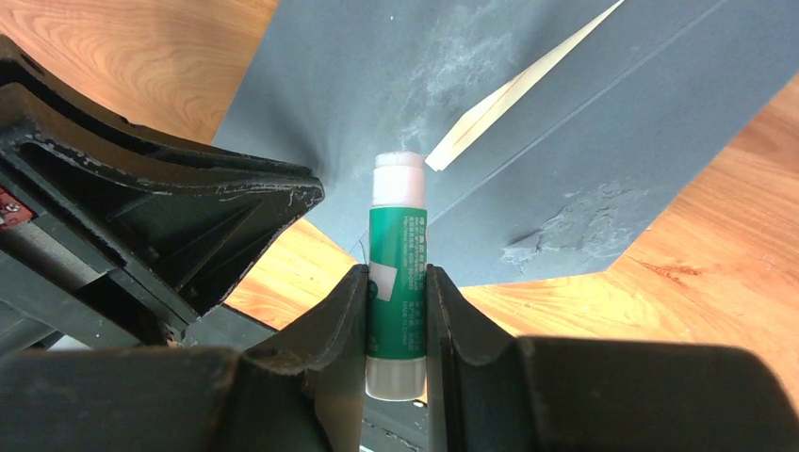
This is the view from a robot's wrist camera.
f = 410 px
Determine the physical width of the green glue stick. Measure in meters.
0.018 m

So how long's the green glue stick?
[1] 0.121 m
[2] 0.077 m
2

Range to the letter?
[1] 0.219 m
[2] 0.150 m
2

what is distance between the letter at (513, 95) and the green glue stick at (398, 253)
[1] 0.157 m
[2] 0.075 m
2

